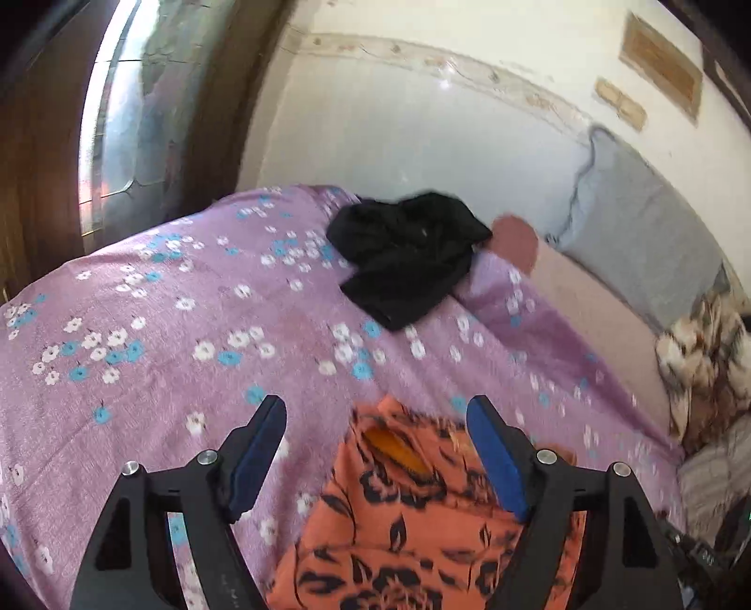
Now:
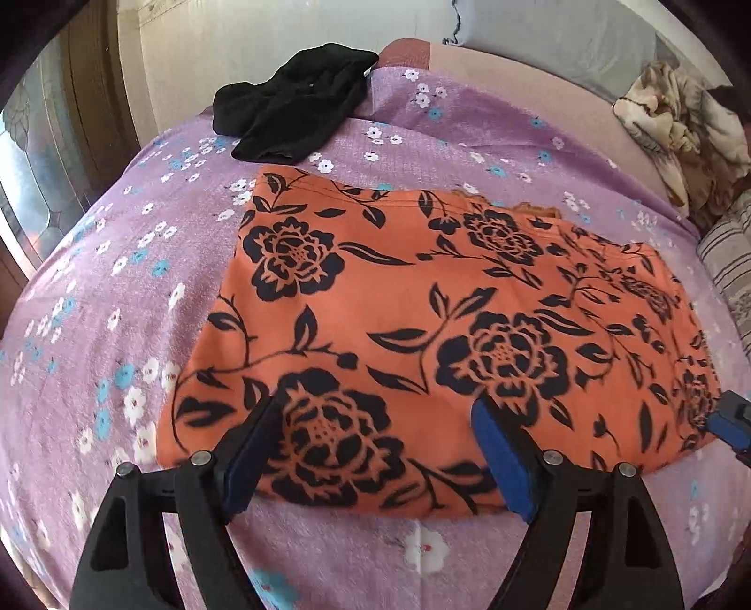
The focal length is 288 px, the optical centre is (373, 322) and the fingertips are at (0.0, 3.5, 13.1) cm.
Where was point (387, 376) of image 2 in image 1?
[448, 578]
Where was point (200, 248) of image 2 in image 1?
[301, 400]
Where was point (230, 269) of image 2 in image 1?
[342, 458]
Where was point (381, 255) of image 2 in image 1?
[454, 493]
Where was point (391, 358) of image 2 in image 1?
[452, 567]
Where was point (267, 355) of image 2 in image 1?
[371, 547]
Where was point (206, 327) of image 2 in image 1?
[321, 505]
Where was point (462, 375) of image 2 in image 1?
[488, 582]
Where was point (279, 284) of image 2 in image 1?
[384, 493]
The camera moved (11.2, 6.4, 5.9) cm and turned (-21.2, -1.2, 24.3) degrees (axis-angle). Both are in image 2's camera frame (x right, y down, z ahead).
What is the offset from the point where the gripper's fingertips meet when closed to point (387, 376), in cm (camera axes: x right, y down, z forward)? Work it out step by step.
Same point in image 1: (448, 578)
Lens distortion: too large to triangulate
Depth ≈ 13.8 cm
Right of the camera = (x - centre x) · depth / focal length = (387 - 373) · 13.8 / 288 = 0.7 cm
Down from the camera = (y - centre y) · depth / focal length = (376 - 322) · 13.8 / 288 = 2.6 cm
Offset = (right, down, depth) - fingertips = (0.7, 2.6, 13.8) - (0.0, 3.5, 13.1) = (0.7, -0.9, 0.7) cm
If I closed now, would that point be between the fingertips? maybe
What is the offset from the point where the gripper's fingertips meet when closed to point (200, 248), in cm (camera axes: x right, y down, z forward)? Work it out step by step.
Same point in image 1: (301, 400)
Lens distortion: too large to triangulate
Depth ≈ 22.6 cm
Right of the camera ≈ -16.1 cm
Down from the camera ≈ -6.9 cm
Offset = (right, down, depth) - fingertips = (-16.1, -6.9, 22.6) - (0.0, 3.5, 13.1) = (-16.1, -10.4, 9.5) cm
If I closed now, would that point be between the fingertips? no
